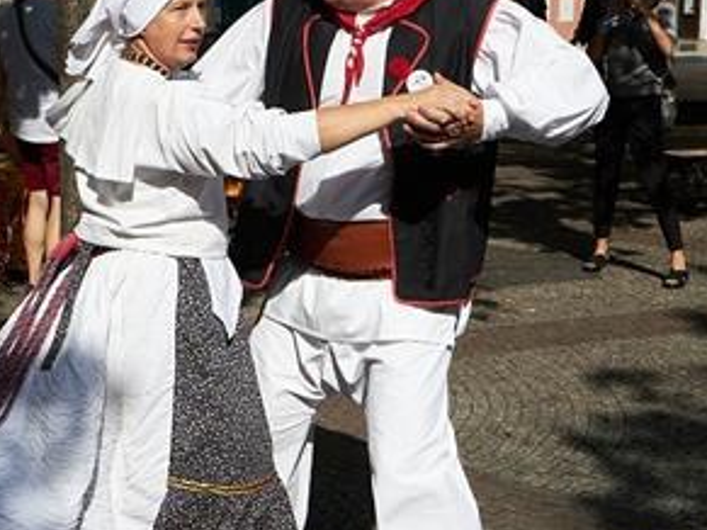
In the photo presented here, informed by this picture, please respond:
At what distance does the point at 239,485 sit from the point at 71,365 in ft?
1.59

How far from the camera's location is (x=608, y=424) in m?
6.60

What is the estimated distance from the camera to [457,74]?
392 centimetres

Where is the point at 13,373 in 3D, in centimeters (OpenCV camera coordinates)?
(-81, 26, 389)

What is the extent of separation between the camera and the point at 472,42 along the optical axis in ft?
12.9

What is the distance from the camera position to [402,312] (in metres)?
3.95

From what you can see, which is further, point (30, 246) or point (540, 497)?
point (30, 246)

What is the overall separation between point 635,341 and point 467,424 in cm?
181

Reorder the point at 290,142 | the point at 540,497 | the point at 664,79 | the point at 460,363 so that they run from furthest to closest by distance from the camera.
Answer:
the point at 664,79 → the point at 460,363 → the point at 540,497 → the point at 290,142

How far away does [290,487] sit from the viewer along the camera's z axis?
4198 millimetres

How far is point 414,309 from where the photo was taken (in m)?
3.95

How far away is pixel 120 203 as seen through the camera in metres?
3.90

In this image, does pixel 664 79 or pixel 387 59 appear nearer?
pixel 387 59

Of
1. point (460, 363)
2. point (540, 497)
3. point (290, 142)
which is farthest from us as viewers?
point (460, 363)

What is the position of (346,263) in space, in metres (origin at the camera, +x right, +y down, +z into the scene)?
(-0.02, 0.00, 4.01)

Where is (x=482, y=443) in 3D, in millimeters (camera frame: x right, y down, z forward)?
(480, 669, 6268)

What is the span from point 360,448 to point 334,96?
235 centimetres

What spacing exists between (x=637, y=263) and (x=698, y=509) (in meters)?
4.82

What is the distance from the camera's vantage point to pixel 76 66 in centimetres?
401

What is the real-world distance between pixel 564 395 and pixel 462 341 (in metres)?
1.07

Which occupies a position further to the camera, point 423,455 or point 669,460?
point 669,460

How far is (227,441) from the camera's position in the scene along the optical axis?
3.89 meters

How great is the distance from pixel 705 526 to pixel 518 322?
3155 millimetres
